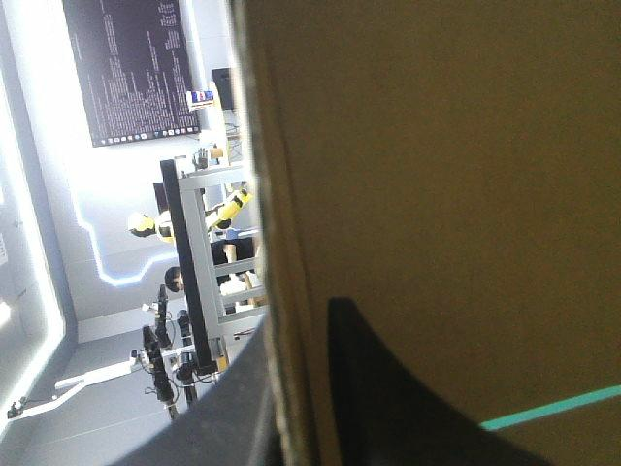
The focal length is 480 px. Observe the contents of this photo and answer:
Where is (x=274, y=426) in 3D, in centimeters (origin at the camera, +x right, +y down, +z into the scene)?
(-0.5, 3.1, 6.8)

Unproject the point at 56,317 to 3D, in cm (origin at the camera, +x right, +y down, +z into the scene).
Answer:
(-194.1, 84.7, 376.7)

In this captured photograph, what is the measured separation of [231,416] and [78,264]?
431.1 cm

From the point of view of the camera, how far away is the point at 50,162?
3.829 m

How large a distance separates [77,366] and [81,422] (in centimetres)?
61.0

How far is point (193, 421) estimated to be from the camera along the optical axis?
6.9 centimetres

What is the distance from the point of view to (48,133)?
380.7cm

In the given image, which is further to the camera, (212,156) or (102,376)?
(212,156)

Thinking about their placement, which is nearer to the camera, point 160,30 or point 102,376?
point 102,376

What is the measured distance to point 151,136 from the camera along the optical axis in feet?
13.151

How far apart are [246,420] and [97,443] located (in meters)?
3.318

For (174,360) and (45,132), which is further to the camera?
(45,132)

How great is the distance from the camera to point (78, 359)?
11.999ft

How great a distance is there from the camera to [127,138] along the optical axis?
3967 millimetres

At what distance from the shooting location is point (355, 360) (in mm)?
86

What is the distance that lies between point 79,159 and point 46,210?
46.9 centimetres

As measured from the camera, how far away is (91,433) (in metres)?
2.938

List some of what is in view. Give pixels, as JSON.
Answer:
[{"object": "box", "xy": [437, 175]}]
